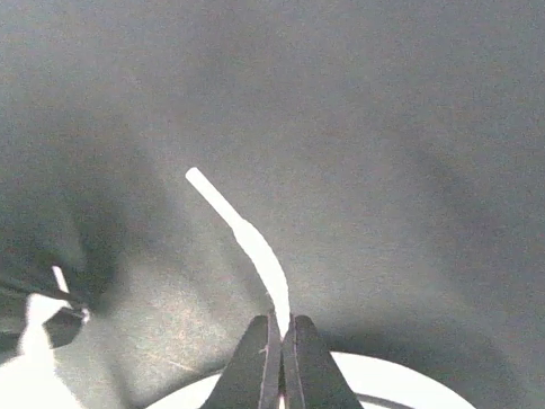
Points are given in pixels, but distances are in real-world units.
The spot at pixel x=105, y=392 from the spot at pixel x=251, y=126, distance? Roughly is fine. Answer: 13 centimeters
What's the camera depth reading for the spot at pixel x=207, y=9? Roughly is fine. Answer: 19 centimeters
Distance of the spot at pixel x=251, y=126 from the lens? Roughly is fine. Answer: 19 centimeters
